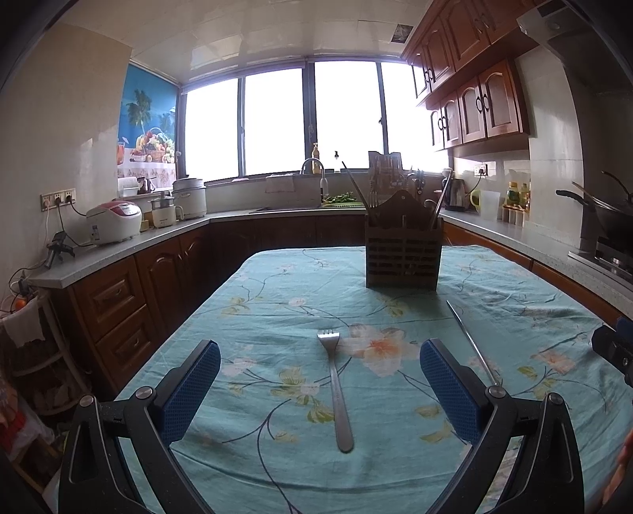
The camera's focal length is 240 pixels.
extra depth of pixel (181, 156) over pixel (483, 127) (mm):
974
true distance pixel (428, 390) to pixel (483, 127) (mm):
1527
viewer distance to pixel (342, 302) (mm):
408
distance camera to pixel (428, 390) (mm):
207
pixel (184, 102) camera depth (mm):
1804
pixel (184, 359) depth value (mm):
270
